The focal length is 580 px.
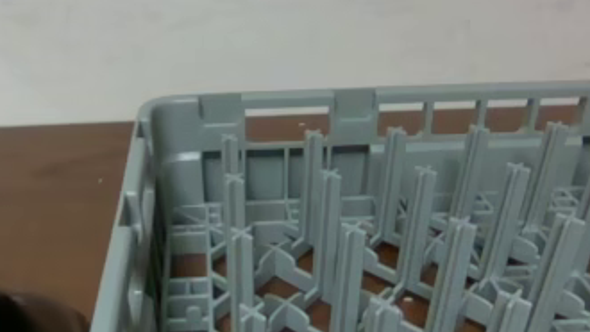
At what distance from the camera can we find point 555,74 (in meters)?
0.661

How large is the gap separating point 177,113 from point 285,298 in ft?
0.477

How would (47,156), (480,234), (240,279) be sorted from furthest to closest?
(47,156) → (480,234) → (240,279)

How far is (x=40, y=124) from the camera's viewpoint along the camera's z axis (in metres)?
0.594

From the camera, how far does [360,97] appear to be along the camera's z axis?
415 mm

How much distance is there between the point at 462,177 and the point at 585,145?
4.15 inches

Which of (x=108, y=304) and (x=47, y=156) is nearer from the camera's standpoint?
(x=108, y=304)

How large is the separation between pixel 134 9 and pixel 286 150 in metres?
0.248

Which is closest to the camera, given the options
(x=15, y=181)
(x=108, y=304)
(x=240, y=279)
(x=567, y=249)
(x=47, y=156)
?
(x=108, y=304)

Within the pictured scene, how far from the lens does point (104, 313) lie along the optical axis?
20.6cm

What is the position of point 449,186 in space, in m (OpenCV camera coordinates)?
(0.114, 0.016, 0.450)

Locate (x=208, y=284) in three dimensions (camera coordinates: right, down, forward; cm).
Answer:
(-5.4, 7.3, 34.9)

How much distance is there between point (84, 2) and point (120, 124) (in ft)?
0.416

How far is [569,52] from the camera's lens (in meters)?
0.651

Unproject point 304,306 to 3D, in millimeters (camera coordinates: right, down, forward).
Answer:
(5, 82, 337)

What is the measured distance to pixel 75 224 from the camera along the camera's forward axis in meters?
0.435

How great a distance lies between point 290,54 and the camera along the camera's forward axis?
1.979ft

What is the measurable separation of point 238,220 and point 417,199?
11.2cm

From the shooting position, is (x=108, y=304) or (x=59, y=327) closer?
(x=108, y=304)

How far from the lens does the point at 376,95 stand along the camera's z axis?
41.7 centimetres

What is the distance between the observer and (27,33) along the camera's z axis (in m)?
0.549

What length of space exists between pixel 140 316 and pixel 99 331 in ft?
0.140

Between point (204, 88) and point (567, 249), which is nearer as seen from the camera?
point (567, 249)
